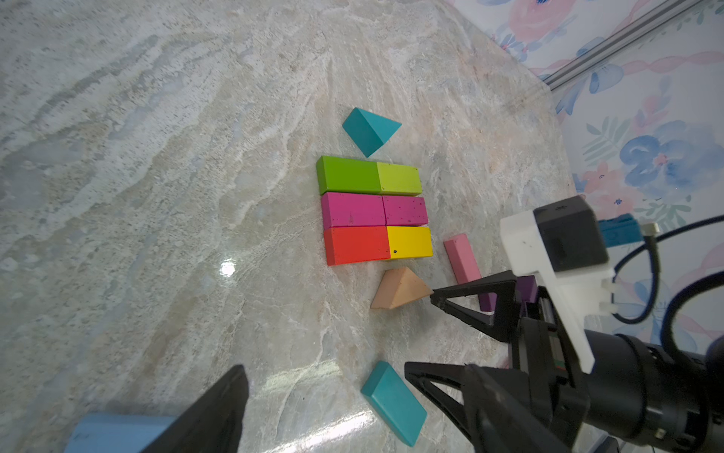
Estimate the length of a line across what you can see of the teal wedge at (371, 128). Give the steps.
Actual span ≈ 4.2 cm
Endpoints: (353, 110), (385, 142)
Span in pixels = sqrt((385 - 353)^2 + (142 - 110)^2) = 45 px
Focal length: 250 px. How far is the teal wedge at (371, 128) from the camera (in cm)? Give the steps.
Distance = focal length * actual span / span in pixels = 250 * 4.2 / 45 = 23.3 cm
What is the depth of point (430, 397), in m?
0.19
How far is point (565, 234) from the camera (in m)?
0.14
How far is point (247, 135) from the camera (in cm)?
20.4
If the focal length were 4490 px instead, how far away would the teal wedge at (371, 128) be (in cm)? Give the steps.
Distance = focal length * actual span / span in pixels = 4490 * 4.2 / 45 = 419.1 cm
